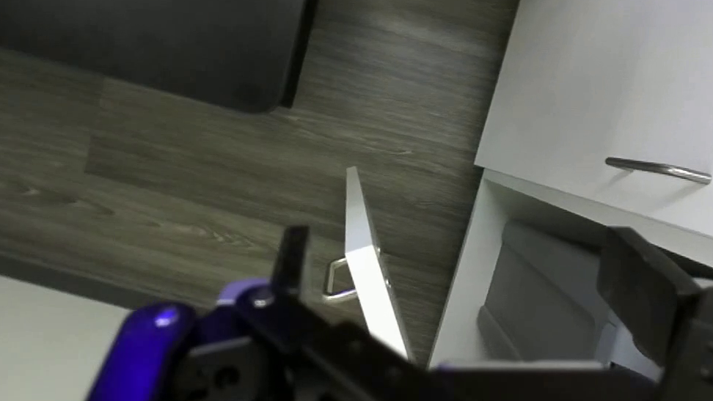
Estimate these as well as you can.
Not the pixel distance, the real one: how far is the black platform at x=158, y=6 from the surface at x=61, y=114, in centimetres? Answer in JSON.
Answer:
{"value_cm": 82.2}
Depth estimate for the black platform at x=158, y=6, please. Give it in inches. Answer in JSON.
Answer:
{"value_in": 15.8}
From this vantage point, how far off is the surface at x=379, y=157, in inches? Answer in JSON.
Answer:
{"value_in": 44.0}
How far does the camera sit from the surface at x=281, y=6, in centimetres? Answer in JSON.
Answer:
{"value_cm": 40.5}
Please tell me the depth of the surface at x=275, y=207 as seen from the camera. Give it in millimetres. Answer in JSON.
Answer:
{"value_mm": 1131}
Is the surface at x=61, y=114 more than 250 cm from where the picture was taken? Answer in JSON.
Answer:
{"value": false}
